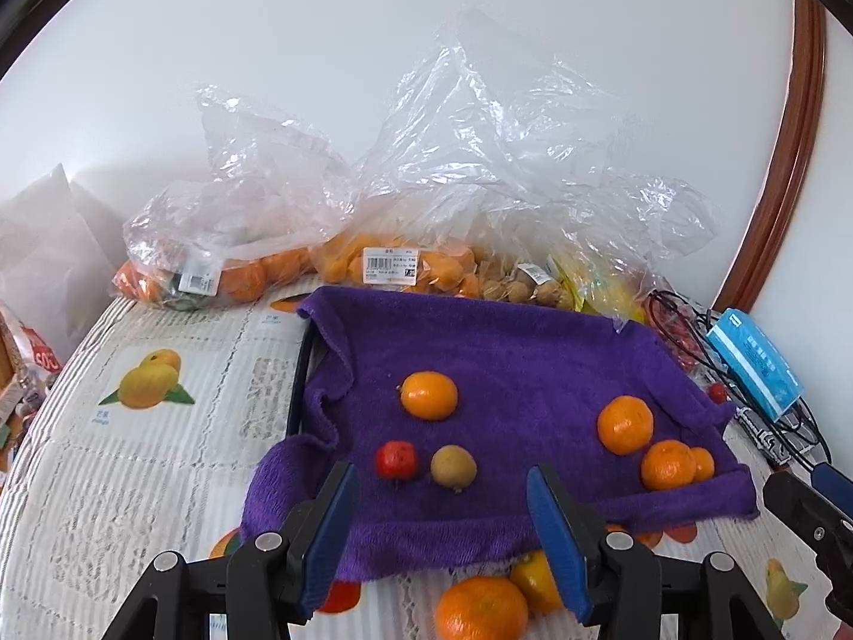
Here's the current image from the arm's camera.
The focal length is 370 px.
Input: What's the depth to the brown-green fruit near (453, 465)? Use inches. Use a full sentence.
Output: The brown-green fruit near (453, 465) appears at a camera distance of 7.8 in.
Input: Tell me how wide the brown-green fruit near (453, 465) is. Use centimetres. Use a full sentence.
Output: A grasp on the brown-green fruit near (453, 465) requires a jaw opening of about 2.7 cm.
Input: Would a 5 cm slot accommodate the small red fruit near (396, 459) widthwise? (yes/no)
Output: Yes
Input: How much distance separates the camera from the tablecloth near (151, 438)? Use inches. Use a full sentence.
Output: In this image, the depth of the tablecloth near (151, 438) is roughly 7.2 in.
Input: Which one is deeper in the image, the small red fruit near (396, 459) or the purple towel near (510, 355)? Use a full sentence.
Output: Of the purple towel near (510, 355) and the small red fruit near (396, 459), the one with the larger depth is the purple towel.
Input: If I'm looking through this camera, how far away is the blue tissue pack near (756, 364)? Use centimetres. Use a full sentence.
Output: The depth of the blue tissue pack near (756, 364) is 34.0 cm.
